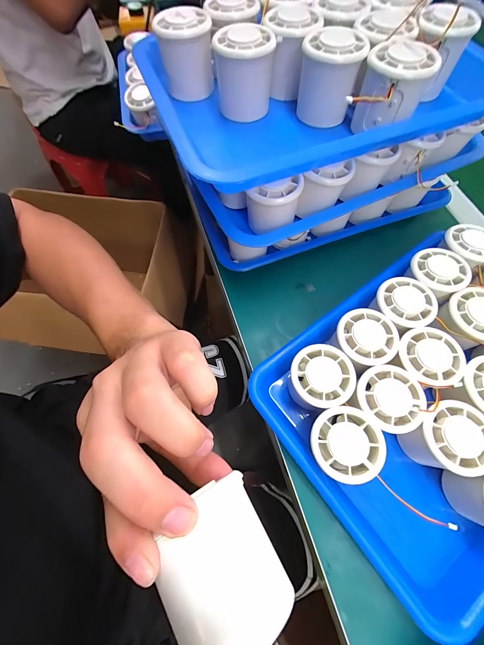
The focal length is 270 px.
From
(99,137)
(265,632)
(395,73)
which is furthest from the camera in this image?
(99,137)

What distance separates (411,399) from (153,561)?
223 mm

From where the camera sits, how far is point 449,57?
0.263m

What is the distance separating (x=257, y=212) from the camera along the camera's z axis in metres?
0.274

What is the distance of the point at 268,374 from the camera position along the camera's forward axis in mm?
284

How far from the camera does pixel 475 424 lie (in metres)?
0.226

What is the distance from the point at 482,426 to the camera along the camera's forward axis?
0.225 m

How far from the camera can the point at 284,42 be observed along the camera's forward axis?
253 millimetres

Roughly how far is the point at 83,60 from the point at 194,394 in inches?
38.65

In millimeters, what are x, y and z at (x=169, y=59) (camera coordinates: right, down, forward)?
(-71, -260, 267)

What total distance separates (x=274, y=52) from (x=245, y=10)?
7.9cm

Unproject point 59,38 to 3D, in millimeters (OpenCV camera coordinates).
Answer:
(-406, -630, 599)

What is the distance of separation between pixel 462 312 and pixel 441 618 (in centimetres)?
25.0

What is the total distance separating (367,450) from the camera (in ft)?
0.709

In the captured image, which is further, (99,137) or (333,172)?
(99,137)

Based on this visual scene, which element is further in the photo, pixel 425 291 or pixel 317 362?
pixel 425 291

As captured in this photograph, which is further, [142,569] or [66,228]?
[66,228]

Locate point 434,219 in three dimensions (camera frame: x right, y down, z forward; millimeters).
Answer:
(285, -153, 399)

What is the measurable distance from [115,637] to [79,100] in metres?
1.073

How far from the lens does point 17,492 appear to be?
0.256 metres

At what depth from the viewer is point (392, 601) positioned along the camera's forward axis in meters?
0.222

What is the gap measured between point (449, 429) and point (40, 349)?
1.343 meters

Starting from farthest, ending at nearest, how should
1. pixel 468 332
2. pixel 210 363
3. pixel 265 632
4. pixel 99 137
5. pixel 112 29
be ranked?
pixel 112 29, pixel 99 137, pixel 210 363, pixel 468 332, pixel 265 632
